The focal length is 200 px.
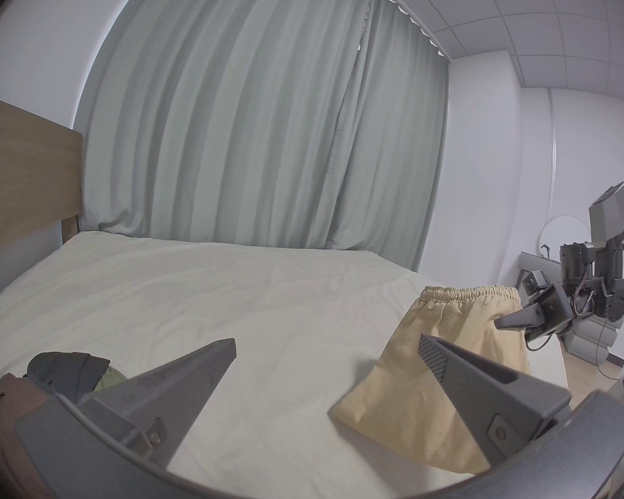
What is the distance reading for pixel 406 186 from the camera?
1.630 meters

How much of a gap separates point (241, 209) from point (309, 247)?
0.535 m

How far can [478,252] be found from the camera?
1561 mm

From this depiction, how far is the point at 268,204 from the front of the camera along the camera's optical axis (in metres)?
1.136

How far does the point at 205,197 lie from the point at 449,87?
2789mm

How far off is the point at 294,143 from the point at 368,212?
779 mm

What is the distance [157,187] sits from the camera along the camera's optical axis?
0.813m

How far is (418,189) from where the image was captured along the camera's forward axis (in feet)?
5.609

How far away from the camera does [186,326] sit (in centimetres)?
37.8

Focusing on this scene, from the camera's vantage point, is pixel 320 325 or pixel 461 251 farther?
pixel 461 251

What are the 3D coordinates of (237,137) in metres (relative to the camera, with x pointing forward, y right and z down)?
(0.935, -0.408, -0.600)

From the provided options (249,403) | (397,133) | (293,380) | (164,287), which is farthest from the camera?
(397,133)

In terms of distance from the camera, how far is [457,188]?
1.673m

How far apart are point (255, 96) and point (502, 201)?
225.7 cm

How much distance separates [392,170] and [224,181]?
128.2cm

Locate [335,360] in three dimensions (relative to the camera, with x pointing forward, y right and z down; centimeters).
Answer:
(38.4, 4.8, 23.6)

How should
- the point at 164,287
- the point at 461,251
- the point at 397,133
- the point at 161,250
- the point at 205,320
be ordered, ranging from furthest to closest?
the point at 461,251 > the point at 397,133 > the point at 161,250 > the point at 164,287 > the point at 205,320

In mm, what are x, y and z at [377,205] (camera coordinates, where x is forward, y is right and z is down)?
(1512, 529, -359)

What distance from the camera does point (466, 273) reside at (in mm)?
1640

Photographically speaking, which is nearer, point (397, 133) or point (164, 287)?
point (164, 287)

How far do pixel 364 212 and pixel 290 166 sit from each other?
2.208 feet

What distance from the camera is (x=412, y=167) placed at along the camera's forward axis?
1.590 metres

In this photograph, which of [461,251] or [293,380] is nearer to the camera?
[293,380]
